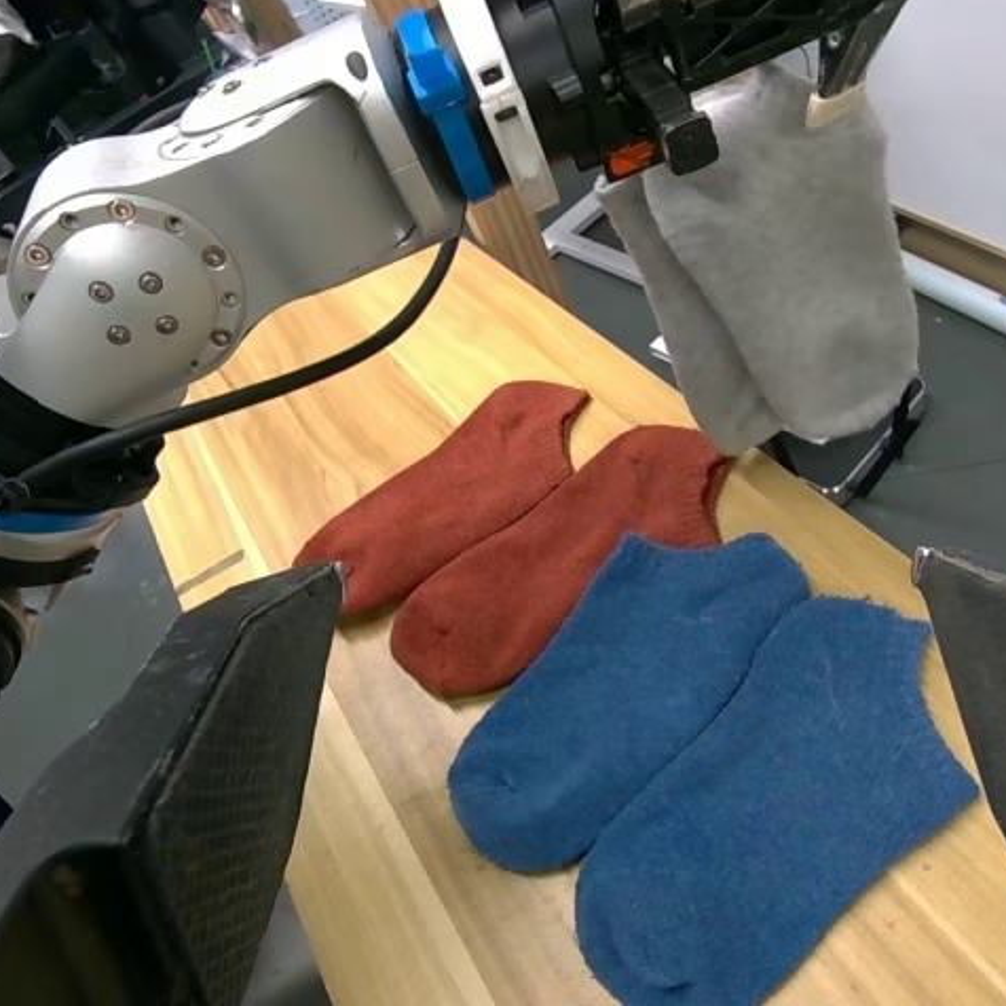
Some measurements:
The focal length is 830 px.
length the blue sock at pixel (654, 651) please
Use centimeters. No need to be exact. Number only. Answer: 17
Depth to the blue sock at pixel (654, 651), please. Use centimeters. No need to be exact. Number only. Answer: 35
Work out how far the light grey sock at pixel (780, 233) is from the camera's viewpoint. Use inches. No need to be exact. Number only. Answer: 12
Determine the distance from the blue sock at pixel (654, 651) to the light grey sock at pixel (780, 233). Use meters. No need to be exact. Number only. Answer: 0.17
